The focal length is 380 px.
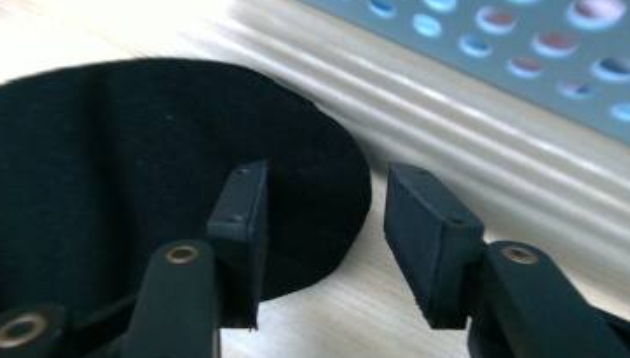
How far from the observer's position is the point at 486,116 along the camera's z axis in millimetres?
132

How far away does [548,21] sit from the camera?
87 mm

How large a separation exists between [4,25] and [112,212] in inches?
4.20

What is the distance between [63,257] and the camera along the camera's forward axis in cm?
11.7

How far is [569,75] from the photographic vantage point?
0.10 m

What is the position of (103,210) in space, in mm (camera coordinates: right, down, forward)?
(-69, 10, 119)

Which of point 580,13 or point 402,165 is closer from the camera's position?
point 580,13

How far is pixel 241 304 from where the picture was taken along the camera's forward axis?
0.07 m

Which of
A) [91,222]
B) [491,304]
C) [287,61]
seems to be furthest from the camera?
[287,61]

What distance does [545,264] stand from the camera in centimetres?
6.9

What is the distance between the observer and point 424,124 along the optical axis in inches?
5.26

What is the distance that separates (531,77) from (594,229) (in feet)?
0.18

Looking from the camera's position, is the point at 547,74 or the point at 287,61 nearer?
the point at 547,74

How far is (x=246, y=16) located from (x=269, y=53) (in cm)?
1.8

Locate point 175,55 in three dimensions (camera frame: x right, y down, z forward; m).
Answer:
(-0.054, -0.048, 0.143)

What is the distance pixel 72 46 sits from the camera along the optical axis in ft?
0.49

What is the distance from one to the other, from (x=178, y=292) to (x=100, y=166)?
8.5cm
